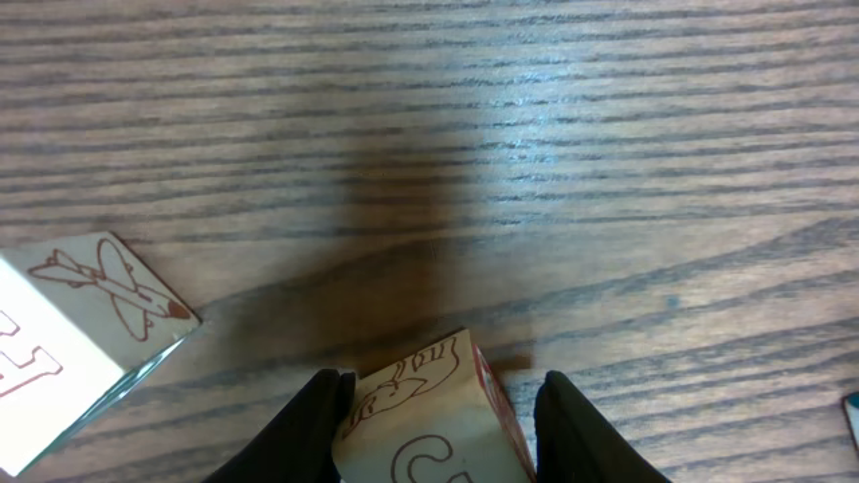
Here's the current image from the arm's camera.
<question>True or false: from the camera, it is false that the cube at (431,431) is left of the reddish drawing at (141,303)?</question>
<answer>true</answer>
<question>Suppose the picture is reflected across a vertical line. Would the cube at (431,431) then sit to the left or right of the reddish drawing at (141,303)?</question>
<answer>left</answer>
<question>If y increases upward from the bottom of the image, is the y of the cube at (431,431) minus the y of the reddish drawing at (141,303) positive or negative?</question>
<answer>negative</answer>
